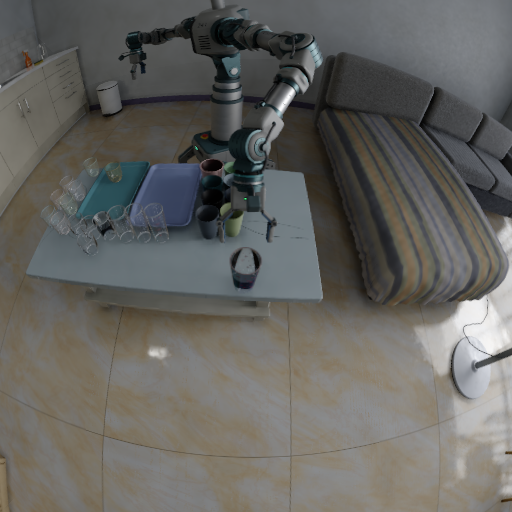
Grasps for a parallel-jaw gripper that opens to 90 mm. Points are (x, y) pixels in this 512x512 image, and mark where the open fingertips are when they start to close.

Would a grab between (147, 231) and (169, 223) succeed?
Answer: No

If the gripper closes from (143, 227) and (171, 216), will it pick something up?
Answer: Yes

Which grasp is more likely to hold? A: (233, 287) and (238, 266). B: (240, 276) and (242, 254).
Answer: A

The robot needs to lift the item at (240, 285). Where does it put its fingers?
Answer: [[227, 271], [260, 281]]

